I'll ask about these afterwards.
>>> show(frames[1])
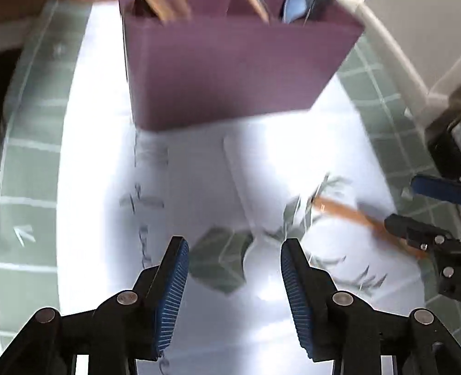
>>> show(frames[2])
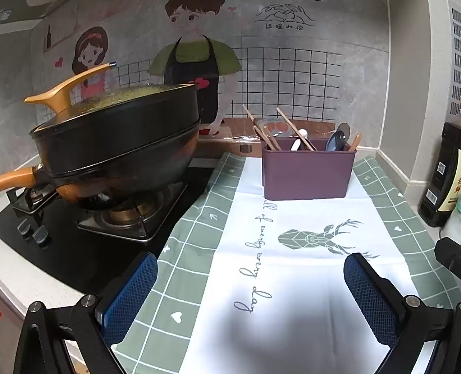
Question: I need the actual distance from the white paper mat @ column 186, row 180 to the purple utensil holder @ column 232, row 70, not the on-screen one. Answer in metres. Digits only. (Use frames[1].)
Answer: 0.089

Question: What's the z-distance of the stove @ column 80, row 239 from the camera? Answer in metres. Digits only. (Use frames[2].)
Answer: 0.347

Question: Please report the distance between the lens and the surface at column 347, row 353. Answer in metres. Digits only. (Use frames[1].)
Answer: 0.055

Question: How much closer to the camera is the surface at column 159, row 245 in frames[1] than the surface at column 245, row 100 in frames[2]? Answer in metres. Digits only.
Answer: 0.366

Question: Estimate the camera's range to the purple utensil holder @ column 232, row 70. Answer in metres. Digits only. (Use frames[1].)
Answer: 0.185

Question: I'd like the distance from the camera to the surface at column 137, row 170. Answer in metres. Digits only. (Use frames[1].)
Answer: 0.207

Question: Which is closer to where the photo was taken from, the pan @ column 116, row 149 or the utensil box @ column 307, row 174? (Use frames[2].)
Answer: pan

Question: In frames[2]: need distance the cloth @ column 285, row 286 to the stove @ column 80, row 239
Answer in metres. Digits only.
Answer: 0.373

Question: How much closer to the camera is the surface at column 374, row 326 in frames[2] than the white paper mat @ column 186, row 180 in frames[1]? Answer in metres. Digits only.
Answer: 0.152

